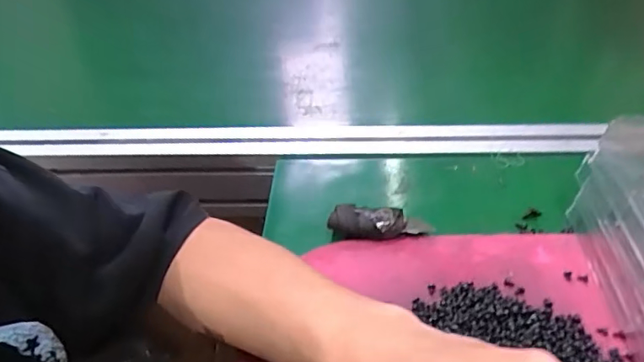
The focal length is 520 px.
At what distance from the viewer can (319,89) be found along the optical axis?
54.2 centimetres

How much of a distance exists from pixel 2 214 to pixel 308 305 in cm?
16.7

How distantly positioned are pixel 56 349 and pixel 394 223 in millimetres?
221

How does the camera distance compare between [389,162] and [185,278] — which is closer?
[185,278]

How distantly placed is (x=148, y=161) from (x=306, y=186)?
14.9 centimetres

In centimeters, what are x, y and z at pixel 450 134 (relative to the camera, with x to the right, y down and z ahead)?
(11.7, -4.3, 47.0)

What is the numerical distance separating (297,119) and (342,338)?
319mm

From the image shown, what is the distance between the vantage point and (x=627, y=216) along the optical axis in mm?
319

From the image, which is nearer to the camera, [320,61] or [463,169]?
[463,169]

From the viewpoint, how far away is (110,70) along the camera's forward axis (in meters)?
1.558

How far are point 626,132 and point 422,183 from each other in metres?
0.149

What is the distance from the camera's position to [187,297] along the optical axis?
0.983 ft

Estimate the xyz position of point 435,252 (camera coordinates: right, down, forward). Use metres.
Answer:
(0.078, 0.050, 0.356)

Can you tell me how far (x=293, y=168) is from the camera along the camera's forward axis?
46.3 cm

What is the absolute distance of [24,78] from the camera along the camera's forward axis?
1.661m

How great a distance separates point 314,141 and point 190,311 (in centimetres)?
21.4

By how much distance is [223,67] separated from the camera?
52.05 inches

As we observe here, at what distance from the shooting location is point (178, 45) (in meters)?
1.358

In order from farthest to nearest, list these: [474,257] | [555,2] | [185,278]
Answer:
[555,2], [474,257], [185,278]

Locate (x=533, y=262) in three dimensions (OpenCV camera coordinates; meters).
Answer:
(0.141, 0.054, 0.344)

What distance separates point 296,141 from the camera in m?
0.469

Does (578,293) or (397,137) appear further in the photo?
(397,137)

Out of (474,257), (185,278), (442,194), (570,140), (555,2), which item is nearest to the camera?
(185,278)
